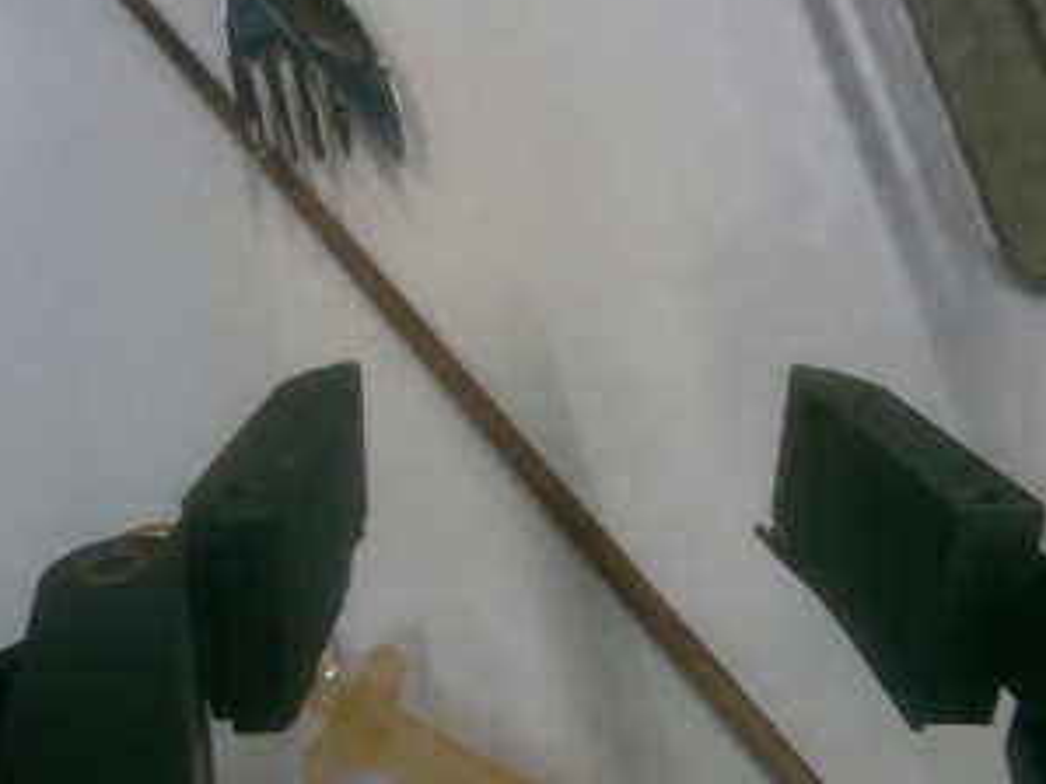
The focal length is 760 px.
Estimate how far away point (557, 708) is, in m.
0.15
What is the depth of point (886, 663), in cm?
7.7
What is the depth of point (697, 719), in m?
0.15
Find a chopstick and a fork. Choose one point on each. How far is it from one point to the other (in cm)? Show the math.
Chopstick: at (648, 607), depth ≈ 15.7 cm
Fork: at (264, 54), depth ≈ 17.4 cm
Offset in the image plane ≈ 14.8 cm
Depth offset = 17.4 - 15.7 = 1.7 cm
Total distance = √(offset in the image plane² + depth offset²) = √(14.8² + 1.7²) = 14.9 cm
